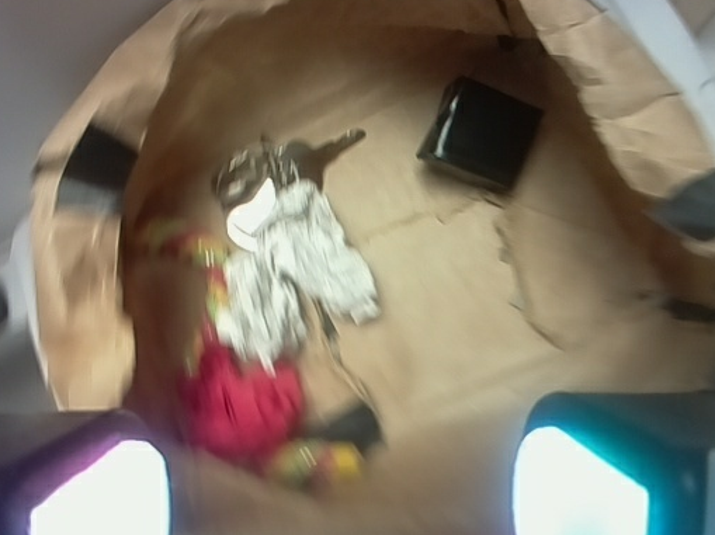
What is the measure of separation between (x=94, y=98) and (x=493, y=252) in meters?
0.197

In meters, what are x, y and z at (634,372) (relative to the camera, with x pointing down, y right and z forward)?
(0.047, 0.124, 0.209)

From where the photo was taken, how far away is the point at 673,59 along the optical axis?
0.790ft

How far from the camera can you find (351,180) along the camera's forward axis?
0.845ft

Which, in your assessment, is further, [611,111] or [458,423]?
[458,423]

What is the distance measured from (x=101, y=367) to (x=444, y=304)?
163 mm

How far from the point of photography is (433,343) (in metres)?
0.241

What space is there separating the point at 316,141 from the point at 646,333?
0.621 feet

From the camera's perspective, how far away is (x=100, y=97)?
6.79 inches

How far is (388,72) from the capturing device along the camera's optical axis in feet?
0.845

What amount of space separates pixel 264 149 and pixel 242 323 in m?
0.102

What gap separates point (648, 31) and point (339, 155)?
0.580 feet

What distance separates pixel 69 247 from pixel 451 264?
0.177 meters

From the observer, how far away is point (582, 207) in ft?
0.790

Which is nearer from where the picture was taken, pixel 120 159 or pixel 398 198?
pixel 120 159

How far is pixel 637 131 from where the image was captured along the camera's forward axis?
145 mm

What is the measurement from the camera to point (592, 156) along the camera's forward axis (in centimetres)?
24.1

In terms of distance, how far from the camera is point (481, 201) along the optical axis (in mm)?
248

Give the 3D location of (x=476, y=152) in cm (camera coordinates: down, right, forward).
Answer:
(-5.4, 5.6, 22.2)

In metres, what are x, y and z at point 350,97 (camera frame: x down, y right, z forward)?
(-0.095, -0.004, 0.259)

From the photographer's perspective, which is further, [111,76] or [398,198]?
[398,198]
